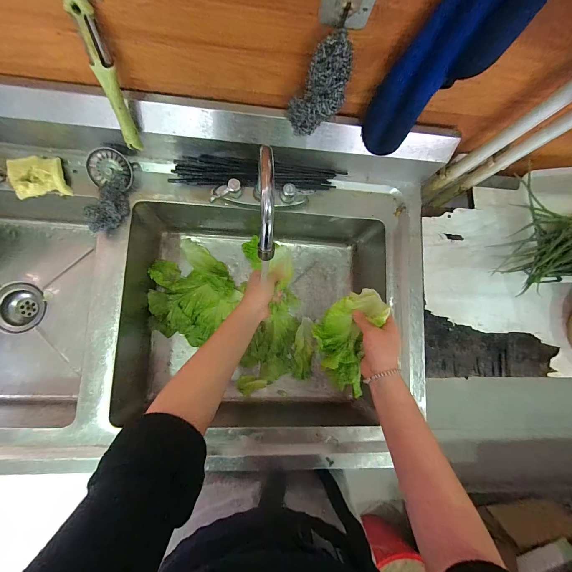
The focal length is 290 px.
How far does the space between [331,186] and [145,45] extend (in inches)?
14.09

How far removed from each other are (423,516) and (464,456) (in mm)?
1395

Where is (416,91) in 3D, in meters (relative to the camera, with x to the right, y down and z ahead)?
(0.171, -0.254, 0.385)

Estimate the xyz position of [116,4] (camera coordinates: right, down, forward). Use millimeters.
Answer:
(-186, -309, 324)

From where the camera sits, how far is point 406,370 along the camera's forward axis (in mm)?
555

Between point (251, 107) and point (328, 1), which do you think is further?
point (251, 107)

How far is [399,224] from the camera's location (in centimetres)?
60.0

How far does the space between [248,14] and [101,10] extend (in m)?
0.163

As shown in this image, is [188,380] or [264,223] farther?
[188,380]

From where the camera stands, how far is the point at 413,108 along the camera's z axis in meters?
0.407

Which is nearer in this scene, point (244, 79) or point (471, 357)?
point (244, 79)

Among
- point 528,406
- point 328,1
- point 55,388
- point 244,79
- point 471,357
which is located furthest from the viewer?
point 528,406

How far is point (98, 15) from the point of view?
0.333m

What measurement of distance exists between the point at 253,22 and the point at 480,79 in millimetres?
329

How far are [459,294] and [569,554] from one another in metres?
0.990

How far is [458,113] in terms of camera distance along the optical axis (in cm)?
48.0

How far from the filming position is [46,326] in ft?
2.198

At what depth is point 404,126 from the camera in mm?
437

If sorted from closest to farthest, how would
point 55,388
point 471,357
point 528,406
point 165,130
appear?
point 165,130
point 471,357
point 55,388
point 528,406

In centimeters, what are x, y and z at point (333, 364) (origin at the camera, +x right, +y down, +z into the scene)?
(7.8, 13.0, 48.7)

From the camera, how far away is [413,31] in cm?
33.8

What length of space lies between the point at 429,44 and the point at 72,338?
2.727 feet

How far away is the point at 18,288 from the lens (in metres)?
0.657
